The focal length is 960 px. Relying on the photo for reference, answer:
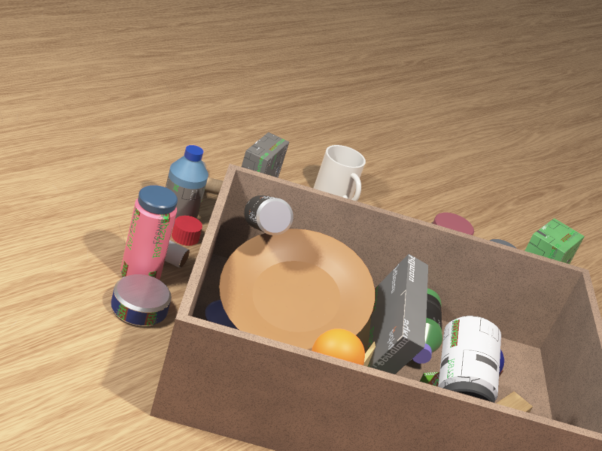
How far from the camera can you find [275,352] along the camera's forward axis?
1.19m

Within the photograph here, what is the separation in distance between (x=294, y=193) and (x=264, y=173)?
0.207 feet

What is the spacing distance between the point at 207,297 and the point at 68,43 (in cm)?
84.6

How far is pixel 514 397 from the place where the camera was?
1.45 meters

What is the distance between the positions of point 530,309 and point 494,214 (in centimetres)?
42.0

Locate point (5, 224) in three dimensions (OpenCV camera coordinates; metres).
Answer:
(-0.463, -0.002, 1.508)

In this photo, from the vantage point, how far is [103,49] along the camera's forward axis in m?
2.10

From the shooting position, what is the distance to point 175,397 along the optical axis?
4.072ft

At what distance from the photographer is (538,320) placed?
1.59 m

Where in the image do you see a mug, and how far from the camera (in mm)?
[341,172], 1784 mm

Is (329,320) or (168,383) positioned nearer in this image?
(168,383)

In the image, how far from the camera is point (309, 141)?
2.01 m

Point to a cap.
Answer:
(186, 230)

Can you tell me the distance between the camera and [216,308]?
1.46 meters

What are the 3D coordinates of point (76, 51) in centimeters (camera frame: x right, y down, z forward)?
(-48.0, -37.2, 205.4)

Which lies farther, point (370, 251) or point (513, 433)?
point (370, 251)

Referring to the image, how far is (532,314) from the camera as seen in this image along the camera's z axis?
158.8 centimetres

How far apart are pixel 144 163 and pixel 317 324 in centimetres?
57.3

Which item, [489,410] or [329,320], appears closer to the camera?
[489,410]
